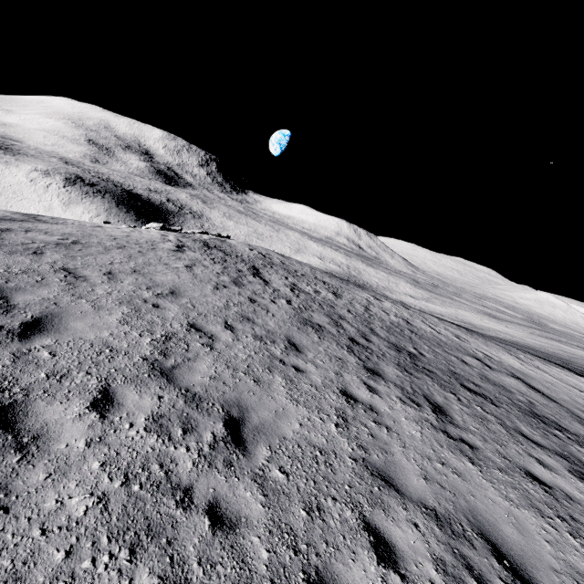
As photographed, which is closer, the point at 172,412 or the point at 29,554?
the point at 29,554

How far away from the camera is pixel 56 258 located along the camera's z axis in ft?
28.3

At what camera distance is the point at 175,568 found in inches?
104

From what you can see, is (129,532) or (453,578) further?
(453,578)

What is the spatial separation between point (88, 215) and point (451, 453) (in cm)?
8197

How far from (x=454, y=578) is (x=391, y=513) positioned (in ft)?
2.86

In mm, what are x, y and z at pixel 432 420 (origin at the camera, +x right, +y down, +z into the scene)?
(3378, 3072, 6996)

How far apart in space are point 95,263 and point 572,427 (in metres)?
16.7

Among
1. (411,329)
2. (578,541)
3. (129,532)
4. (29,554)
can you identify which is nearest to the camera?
(29,554)

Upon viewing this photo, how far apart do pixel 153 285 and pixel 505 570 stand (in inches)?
386

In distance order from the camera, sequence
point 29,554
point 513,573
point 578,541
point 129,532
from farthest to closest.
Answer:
point 578,541, point 513,573, point 129,532, point 29,554

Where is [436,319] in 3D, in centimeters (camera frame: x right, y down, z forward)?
(1172, 226, 2367)

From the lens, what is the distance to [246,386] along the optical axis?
5.73m

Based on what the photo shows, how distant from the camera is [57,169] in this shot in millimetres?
76312

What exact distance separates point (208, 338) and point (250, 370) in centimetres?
150

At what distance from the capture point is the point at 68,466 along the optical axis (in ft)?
10.4

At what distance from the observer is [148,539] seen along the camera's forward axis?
2785 mm

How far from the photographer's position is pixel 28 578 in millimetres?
2285

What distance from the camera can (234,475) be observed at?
12.3ft

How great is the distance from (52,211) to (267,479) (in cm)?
8287

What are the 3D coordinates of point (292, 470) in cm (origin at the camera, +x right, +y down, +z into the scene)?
(1, 254, 416)

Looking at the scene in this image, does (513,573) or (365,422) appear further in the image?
(365,422)

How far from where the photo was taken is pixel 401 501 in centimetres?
429
